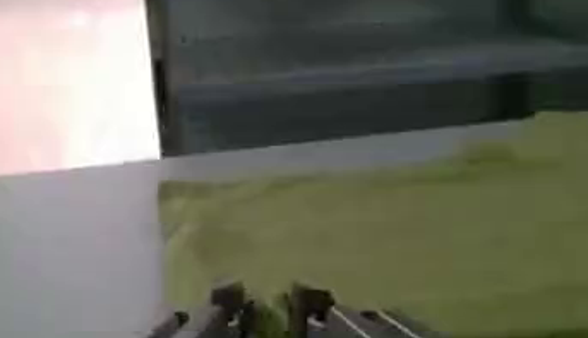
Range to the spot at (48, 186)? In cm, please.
48 centimetres

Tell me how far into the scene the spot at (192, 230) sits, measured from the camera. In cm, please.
38 centimetres

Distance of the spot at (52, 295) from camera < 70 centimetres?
Yes

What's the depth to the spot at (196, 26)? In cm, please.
138 centimetres

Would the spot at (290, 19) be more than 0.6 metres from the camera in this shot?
Yes

